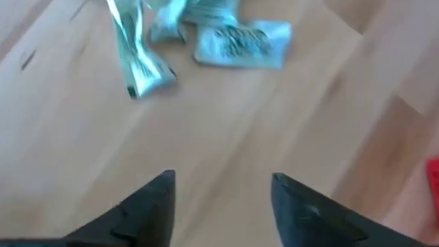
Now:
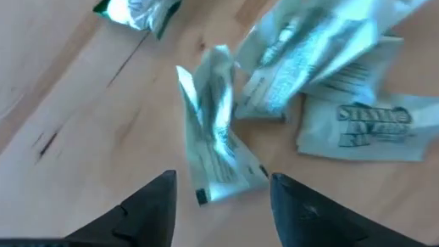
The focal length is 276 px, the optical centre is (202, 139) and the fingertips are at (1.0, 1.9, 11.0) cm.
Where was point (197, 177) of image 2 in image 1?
[128, 78]
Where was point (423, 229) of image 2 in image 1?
[289, 122]
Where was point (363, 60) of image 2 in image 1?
out of view
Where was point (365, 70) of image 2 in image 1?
[224, 1]
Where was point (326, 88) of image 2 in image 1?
[206, 18]
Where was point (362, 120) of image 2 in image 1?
[232, 36]
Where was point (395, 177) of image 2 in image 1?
[265, 80]
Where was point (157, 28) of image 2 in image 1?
out of view
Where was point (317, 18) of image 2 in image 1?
out of view
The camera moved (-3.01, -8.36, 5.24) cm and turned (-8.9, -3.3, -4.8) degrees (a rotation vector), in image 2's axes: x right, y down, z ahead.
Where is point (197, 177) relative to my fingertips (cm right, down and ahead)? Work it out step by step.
Same point in image 1: (128, 78)
Lens distortion: small
With the camera's turn undone = (128, 78) rotated by (8.9, 3.3, 4.8) degrees = (149, 27)
Shift in y = 27 - 177 = -150 px
Pixels from centre = 27 - 139 = -112 px
Depth = (focal length * move down - pixels from centre * move ahead) / shift = (276 * (-8.36) - (-112) * 5.24) / (-150) = (-2307.36 - (-586.88)) / (-150) = -1720.48 / (-150) = 11.5 cm
Right of the camera = (x - centre x) * depth / focal length = (197 - 202) * 11.5 / 276 = -0.2 cm
Down from the camera = (y - centre y) * depth / focal length = (177 - 139) * 11.5 / 276 = 1.6 cm
From the fingertips = (right, down, depth) - fingertips = (-0.2, 1.6, 11.5) - (1.0, 1.9, 11.0) = (-1.2, -0.3, 0.5) cm
Between the fingers? maybe
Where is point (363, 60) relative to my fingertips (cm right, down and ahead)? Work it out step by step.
Same point in image 1: out of view, so can't triangulate
Estimated depth: about 10.2 cm
Right of the camera = (x - centre x) * depth / focal length = (363 - 202) * 10.2 / 276 = 5.9 cm
Down from the camera = (y - centre y) * depth / focal length = (60 - 139) * 10.2 / 276 = -2.9 cm
From the fingertips = (right, down, depth) - fingertips = (5.9, -2.9, 10.2) - (1.0, 1.9, 11.0) = (4.9, -4.8, -0.8) cm
Between the fingers? no
